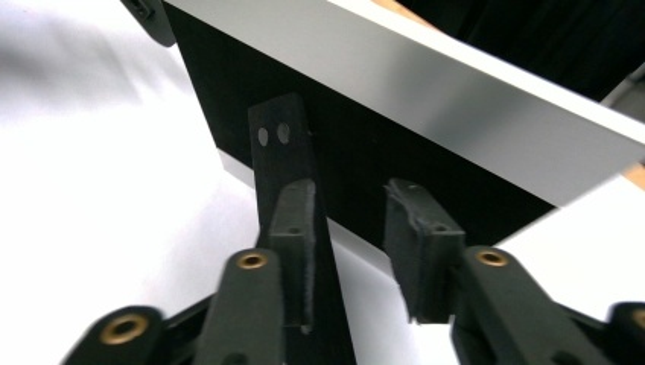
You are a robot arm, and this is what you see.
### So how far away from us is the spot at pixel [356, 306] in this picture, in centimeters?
19 centimeters.

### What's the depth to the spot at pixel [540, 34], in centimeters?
172 centimeters.

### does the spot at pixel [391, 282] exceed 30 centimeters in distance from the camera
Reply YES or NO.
NO.

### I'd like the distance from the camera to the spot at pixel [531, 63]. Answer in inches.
74 inches.

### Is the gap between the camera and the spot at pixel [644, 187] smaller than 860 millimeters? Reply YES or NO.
YES.

